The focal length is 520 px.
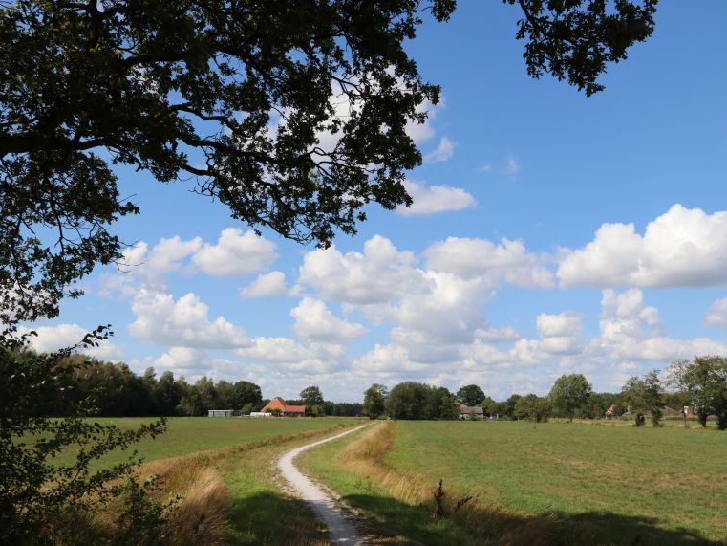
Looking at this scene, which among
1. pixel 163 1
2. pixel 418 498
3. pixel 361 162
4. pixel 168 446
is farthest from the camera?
pixel 168 446

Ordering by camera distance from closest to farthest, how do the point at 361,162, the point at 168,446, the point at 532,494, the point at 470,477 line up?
the point at 361,162
the point at 532,494
the point at 470,477
the point at 168,446

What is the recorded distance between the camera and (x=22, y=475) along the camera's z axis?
5.95 m

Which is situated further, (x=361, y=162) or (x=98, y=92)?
(x=361, y=162)

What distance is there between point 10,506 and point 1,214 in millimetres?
7666

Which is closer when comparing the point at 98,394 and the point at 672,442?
the point at 98,394

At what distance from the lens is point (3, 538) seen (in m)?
5.56

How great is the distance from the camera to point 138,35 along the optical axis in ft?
24.1

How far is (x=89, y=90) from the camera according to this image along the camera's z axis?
741 centimetres

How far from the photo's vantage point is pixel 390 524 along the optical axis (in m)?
12.2

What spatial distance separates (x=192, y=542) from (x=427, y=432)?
221 ft

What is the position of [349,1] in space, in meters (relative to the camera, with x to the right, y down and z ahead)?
(-0.23, -4.28, 8.20)

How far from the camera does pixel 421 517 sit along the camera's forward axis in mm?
12852

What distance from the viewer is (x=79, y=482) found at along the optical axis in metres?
6.63

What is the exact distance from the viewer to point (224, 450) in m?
34.4

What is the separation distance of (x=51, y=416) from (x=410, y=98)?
7.71 m

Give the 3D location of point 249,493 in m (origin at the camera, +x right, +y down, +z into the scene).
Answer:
(-3.48, 6.73, 15.79)

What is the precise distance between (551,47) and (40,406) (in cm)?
830

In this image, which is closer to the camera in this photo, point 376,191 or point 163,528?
point 163,528

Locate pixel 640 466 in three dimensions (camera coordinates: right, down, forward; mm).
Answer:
(18299, 12760, 34867)

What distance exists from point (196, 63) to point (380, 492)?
13.7 meters

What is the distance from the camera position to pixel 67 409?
22.2ft

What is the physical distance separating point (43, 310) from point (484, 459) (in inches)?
1297
